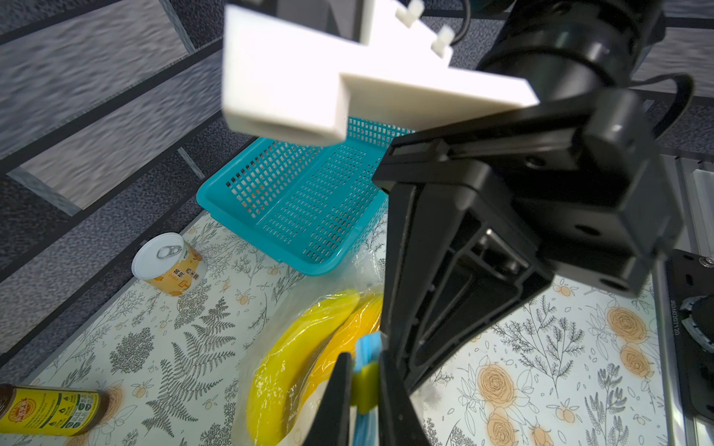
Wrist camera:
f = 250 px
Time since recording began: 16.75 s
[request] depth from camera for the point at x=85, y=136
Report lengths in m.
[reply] 0.355
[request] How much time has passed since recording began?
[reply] 16.75 seconds
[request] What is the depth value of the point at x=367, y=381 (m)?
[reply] 0.085
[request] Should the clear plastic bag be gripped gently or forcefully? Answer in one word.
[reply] Gently
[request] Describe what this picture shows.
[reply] A black robot gripper reaches over a floral-patterned surface holding a turquoise plastic basket, a can, a bottle with a yellow label and yellow items in a clear plastic bag.
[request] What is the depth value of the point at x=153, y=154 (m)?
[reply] 0.431
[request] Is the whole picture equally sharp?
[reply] No, the parts closest to the camera look a bit blurry while the table is clearer.
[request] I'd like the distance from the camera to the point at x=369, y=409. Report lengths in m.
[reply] 0.084
